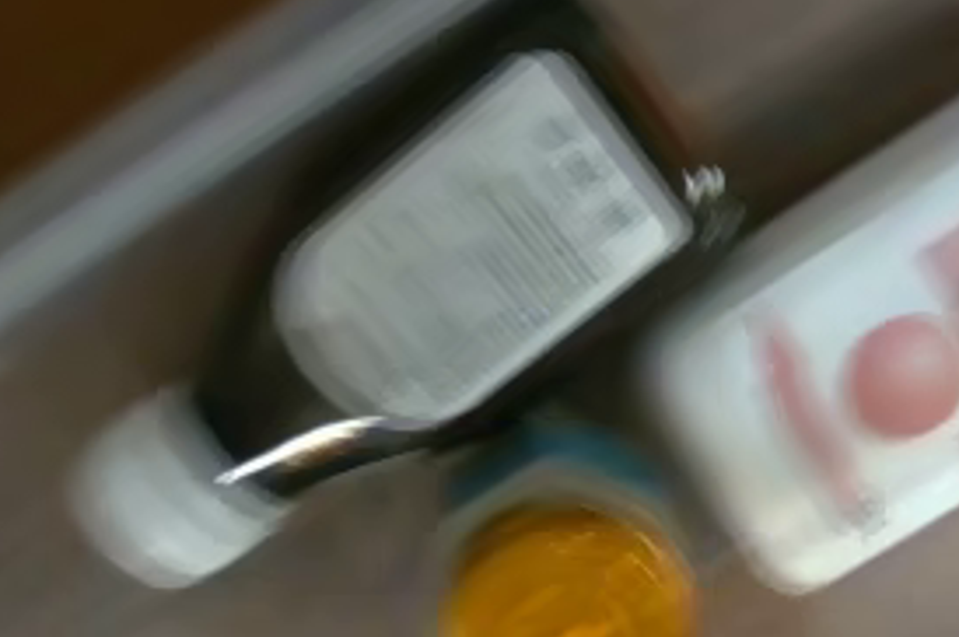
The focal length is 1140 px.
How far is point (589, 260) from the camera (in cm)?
17.6
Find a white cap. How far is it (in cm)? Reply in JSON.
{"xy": [173, 523], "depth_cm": 18.6}
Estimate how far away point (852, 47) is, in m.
0.202
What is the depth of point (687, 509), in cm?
23.4
